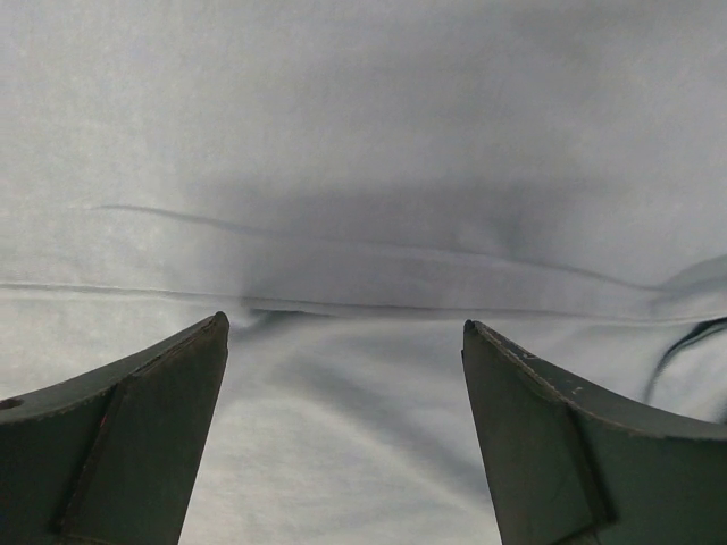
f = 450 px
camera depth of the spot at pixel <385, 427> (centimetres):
20.3
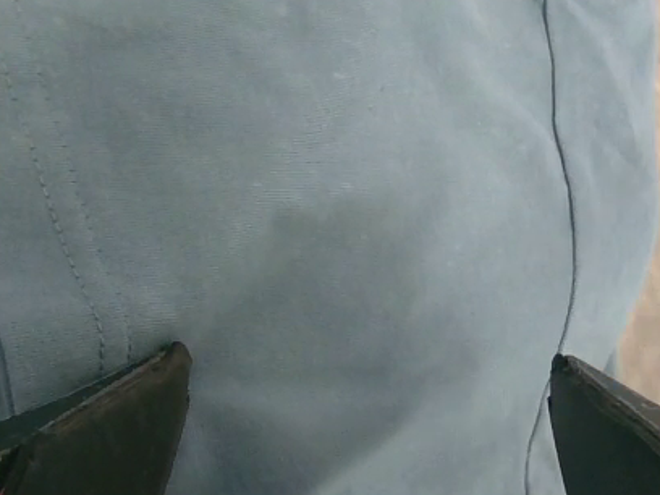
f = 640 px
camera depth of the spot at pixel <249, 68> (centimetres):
17.9
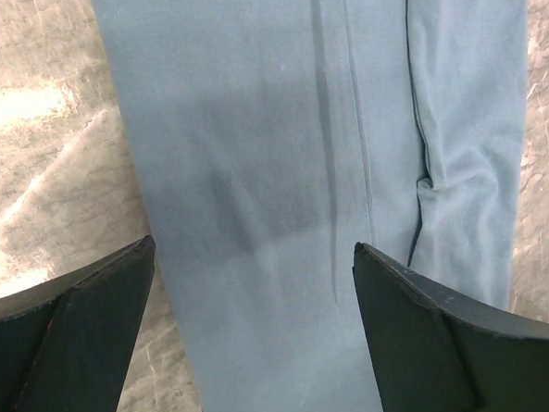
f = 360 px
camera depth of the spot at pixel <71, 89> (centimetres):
15.7
